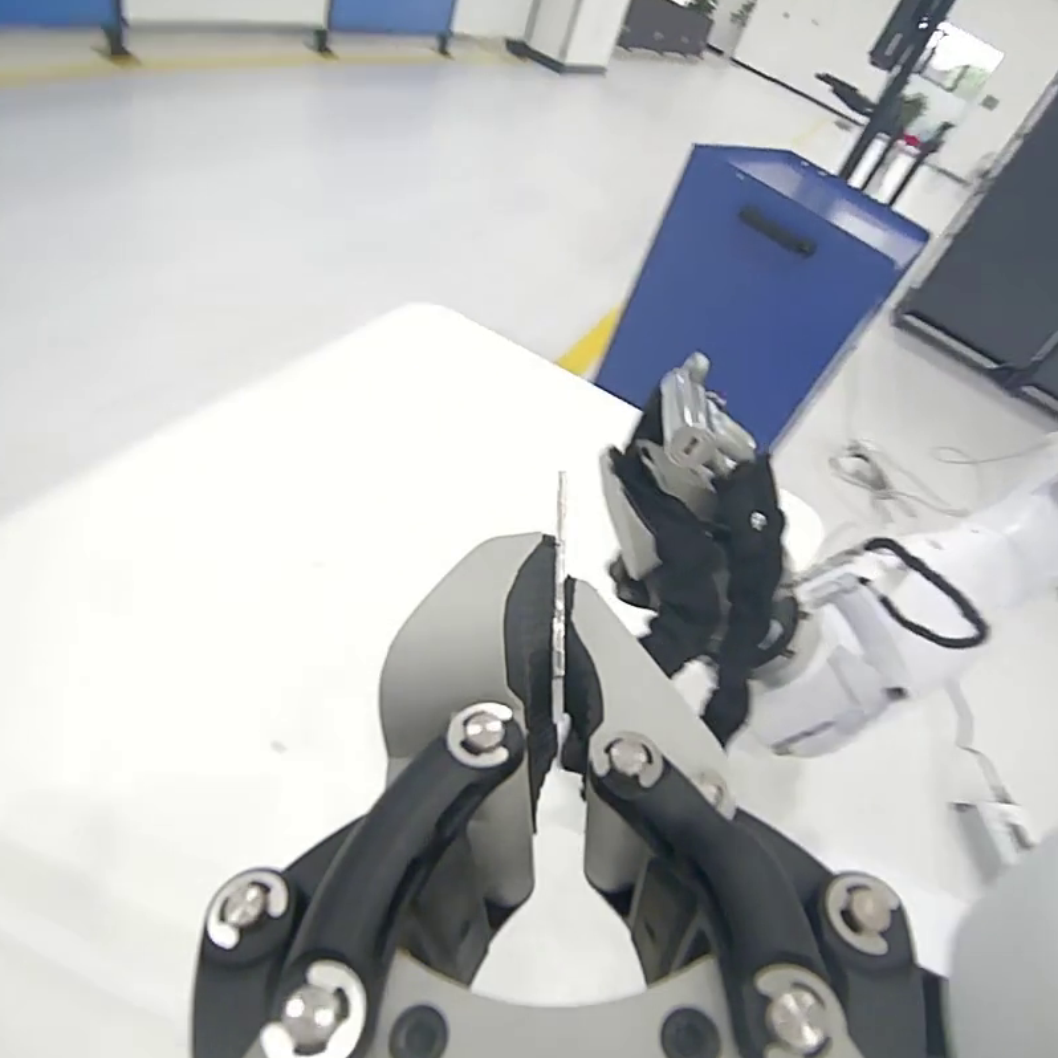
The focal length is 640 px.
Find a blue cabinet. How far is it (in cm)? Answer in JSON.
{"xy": [759, 276], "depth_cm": 110.0}
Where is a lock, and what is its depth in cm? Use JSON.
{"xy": [695, 431], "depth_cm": 24.7}
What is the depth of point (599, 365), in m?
1.35
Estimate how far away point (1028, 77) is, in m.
4.02
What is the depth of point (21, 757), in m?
0.33
